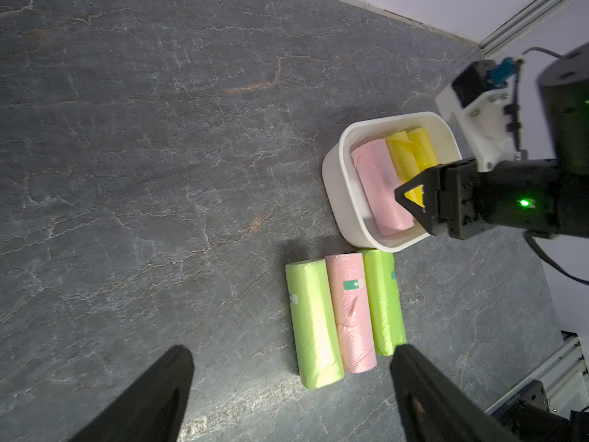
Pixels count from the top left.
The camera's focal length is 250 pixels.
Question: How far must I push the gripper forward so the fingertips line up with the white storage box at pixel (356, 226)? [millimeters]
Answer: ~218 millimeters

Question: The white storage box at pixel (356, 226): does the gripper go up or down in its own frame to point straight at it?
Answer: down

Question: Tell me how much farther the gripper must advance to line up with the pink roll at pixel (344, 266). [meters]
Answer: ~0.184 meters

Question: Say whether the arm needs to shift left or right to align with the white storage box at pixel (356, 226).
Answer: right

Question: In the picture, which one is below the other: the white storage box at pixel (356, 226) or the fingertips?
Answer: the fingertips

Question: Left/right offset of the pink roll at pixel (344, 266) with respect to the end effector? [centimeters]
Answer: right 7.1 centimeters

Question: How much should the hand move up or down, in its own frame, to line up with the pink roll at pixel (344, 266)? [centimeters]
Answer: down 9.8 centimeters

